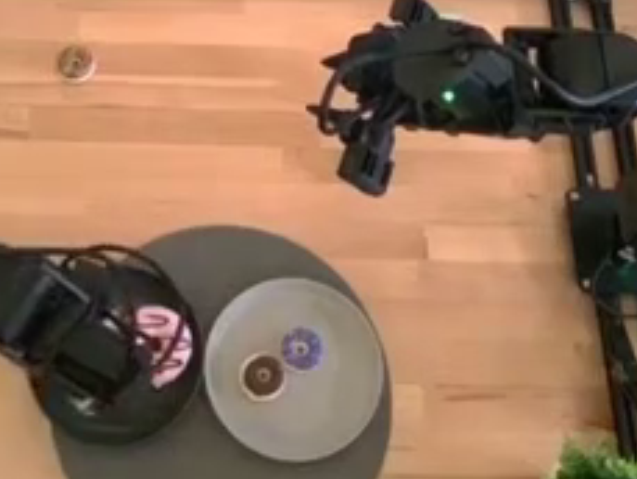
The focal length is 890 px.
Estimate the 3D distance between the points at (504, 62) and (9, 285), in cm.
41.2
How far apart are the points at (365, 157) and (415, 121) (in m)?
0.053
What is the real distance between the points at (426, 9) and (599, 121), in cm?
19.4
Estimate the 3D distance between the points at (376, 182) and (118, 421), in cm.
32.1
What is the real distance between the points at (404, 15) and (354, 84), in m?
0.103
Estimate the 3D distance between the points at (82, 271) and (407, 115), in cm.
34.2
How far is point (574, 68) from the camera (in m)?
0.659
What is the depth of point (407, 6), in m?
0.785
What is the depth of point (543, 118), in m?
0.659
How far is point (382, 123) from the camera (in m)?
0.782
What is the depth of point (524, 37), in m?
0.693
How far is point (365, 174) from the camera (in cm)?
75.3
